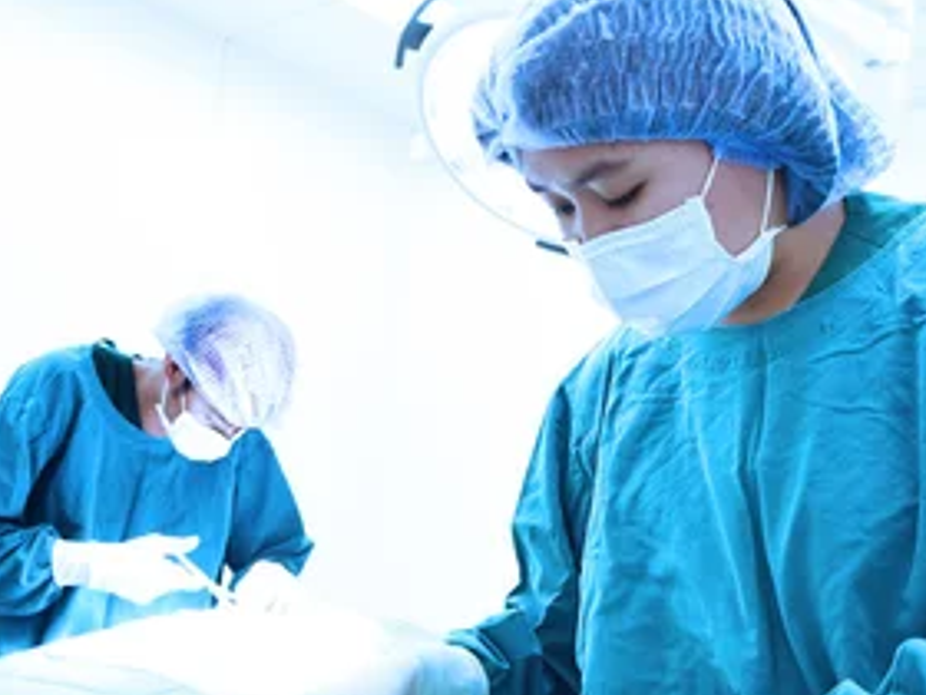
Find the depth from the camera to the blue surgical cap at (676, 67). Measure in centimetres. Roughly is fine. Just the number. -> 131
